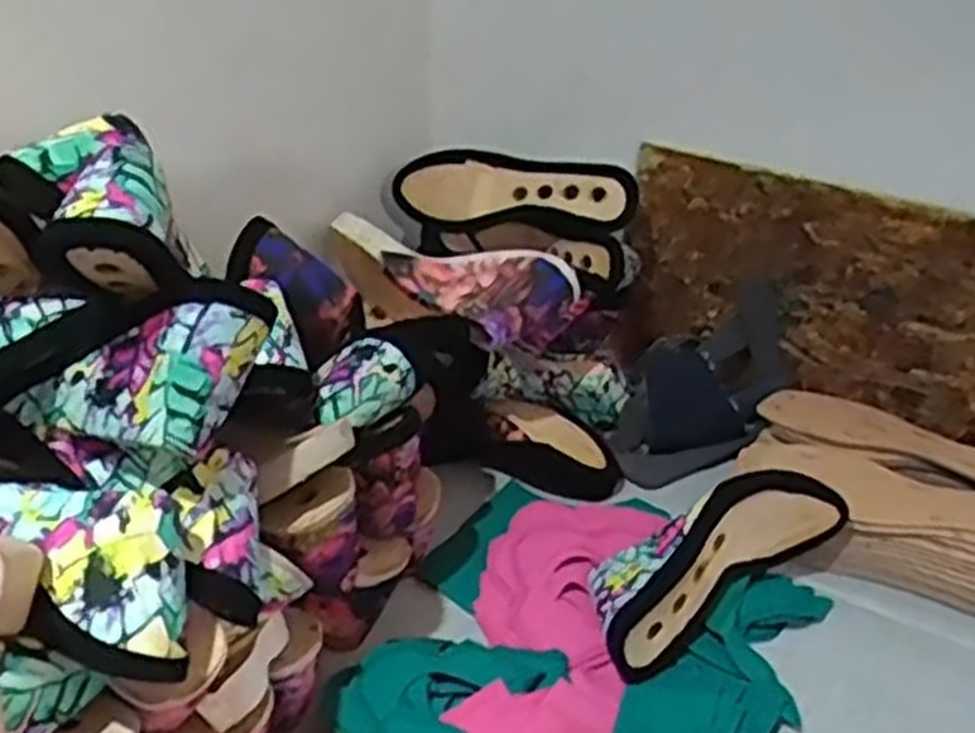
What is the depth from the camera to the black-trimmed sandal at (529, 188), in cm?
95.6
